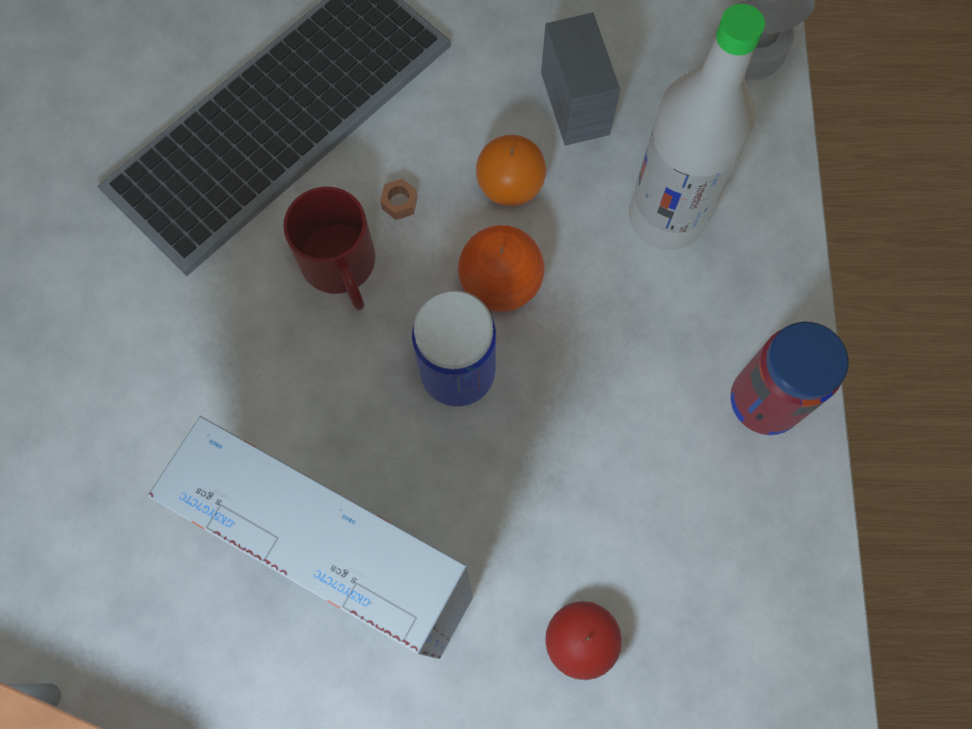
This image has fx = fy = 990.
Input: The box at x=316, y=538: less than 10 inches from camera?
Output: no
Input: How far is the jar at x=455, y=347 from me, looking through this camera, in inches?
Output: 31.3
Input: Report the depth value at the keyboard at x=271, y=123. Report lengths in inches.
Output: 38.6
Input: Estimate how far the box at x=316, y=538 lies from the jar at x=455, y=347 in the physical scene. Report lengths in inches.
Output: 9.5
